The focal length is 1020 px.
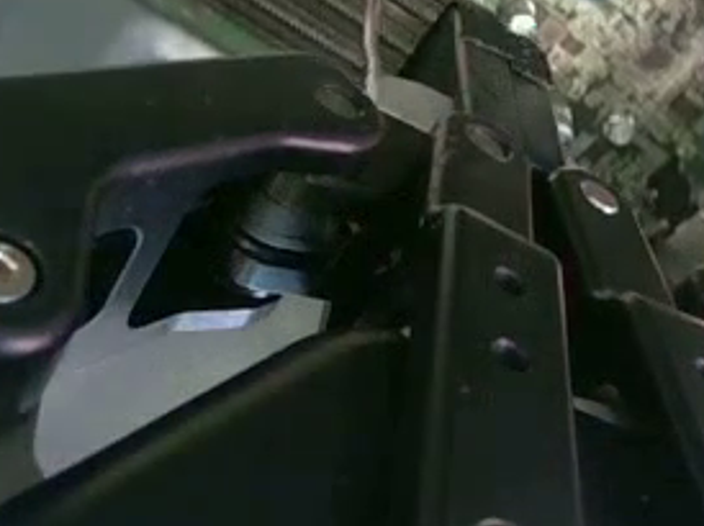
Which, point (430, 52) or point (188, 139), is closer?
point (188, 139)

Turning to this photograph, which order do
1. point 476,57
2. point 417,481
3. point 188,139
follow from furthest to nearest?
point 476,57
point 188,139
point 417,481

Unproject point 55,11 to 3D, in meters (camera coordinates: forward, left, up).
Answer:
(0.234, 0.069, 0.058)

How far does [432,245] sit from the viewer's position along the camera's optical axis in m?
0.097

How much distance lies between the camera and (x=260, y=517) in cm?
7.0

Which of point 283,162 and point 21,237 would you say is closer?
point 21,237

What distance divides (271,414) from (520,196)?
47mm

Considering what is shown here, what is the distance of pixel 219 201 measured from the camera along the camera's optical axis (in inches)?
4.26

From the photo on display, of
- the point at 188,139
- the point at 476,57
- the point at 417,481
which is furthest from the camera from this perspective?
the point at 476,57

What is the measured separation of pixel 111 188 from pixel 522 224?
0.146 feet

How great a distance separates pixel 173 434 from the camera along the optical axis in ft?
0.241

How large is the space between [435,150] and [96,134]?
0.043 metres

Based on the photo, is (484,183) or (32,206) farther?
(484,183)

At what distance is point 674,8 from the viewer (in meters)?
0.236

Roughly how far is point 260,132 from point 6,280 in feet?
0.115

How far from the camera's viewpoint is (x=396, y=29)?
0.242 m

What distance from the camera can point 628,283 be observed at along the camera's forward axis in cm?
11.0

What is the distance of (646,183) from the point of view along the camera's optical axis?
270mm

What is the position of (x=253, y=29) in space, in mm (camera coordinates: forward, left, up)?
(244, 24, 57)

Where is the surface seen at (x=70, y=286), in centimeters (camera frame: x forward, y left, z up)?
(7.6, 2.0, -0.1)

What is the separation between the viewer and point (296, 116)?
106mm

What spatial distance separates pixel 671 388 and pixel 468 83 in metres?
0.059
